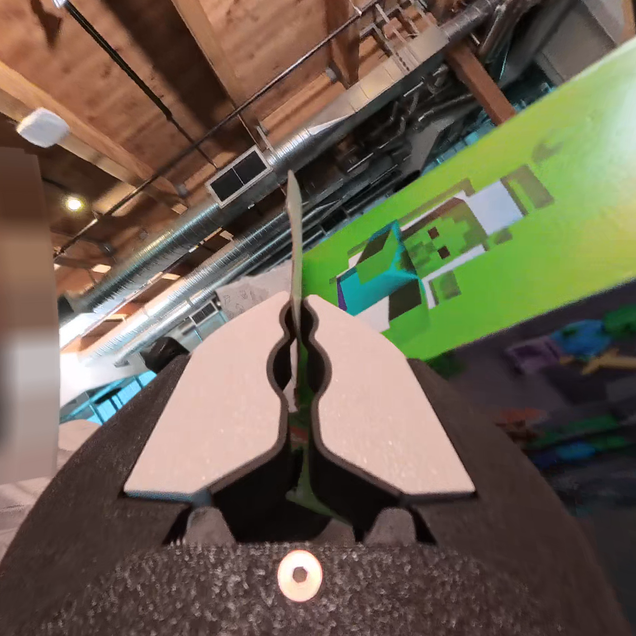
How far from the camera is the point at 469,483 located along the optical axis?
66 millimetres

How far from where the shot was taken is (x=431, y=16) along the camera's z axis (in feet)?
13.789

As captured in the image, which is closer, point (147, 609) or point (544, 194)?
point (147, 609)

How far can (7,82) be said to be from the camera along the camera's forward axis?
2.208 meters

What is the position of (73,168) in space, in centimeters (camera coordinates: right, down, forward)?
(-233.8, -140.9, 334.3)

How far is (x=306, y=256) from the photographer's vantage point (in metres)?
0.182

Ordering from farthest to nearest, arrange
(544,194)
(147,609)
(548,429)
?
(548,429) > (544,194) > (147,609)

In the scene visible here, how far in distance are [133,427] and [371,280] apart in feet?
0.335

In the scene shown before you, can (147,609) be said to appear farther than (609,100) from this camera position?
No

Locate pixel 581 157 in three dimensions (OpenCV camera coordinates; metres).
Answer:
(0.088, -0.054, 0.128)

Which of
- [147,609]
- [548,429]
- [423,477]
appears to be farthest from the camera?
[548,429]

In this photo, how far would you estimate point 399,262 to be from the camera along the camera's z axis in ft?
0.479

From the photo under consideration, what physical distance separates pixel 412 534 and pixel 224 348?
0.203ft

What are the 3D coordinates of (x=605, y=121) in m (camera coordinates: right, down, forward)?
(0.097, -0.067, 0.130)

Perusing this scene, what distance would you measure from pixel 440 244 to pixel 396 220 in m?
0.033

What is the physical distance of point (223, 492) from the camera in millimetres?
64

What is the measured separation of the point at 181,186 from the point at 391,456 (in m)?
5.163

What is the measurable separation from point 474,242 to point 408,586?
114 millimetres

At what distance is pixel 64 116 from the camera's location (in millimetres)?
2659

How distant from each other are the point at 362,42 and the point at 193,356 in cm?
532.6

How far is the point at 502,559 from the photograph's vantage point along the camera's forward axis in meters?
0.056

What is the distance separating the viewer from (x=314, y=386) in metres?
0.111
